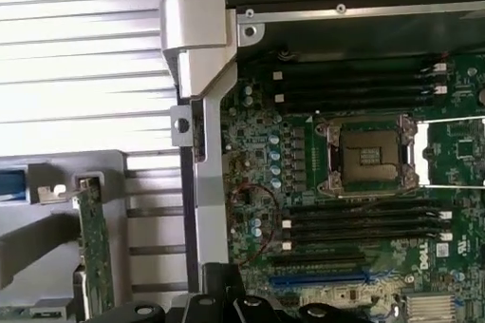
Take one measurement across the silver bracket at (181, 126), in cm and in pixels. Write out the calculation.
True span ≈ 2.4 cm
Endpoints: (180, 105), (182, 146)
Apparent span = √((182 − 180)² + (146 − 105)²) = 41 px
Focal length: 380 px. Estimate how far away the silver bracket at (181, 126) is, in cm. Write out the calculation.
Depth = focal length × true span / apparent span = 380 × 2.4 / 41 = 22.2 cm
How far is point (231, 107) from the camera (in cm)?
35.2
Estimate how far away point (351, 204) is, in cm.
35.3
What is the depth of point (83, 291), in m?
0.303
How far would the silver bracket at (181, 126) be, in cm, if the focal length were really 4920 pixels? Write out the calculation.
Depth = focal length × true span / apparent span = 4920 × 2.4 / 41 = 288.0 cm
